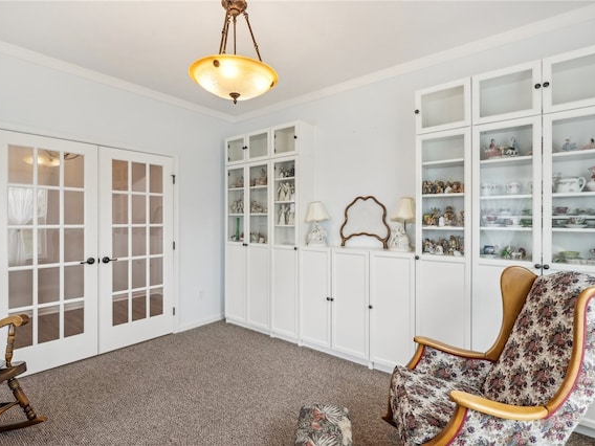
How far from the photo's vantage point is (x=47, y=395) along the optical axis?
2.55m

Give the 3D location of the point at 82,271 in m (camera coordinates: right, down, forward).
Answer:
(-2.11, 0.48, 3.22)

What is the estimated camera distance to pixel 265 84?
6.23 ft

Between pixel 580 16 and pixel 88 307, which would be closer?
pixel 580 16

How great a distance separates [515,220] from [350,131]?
1798 millimetres

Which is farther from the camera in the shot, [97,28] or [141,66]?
[141,66]

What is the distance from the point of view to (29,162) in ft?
9.53

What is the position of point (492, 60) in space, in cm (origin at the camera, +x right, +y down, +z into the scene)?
(161, -134, 265)

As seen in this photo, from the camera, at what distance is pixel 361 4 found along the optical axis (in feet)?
7.30

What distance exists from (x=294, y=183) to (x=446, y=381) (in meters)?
2.39

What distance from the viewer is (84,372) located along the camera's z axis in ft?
9.63

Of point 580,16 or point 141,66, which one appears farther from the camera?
point 141,66

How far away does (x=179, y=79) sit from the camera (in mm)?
3392

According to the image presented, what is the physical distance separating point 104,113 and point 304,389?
328cm

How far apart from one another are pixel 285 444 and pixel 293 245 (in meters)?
2.01

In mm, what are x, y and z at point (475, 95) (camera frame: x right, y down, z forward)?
(1357, -972, 2456)

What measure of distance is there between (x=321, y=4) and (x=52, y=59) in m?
2.49

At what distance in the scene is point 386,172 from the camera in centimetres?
322

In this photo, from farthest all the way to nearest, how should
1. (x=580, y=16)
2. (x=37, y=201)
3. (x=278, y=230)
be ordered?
(x=278, y=230) → (x=37, y=201) → (x=580, y=16)

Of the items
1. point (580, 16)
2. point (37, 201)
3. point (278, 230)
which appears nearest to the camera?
point (580, 16)

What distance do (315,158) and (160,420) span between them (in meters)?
2.82

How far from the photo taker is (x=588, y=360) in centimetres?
131

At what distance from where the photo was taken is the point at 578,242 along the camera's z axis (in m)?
2.19
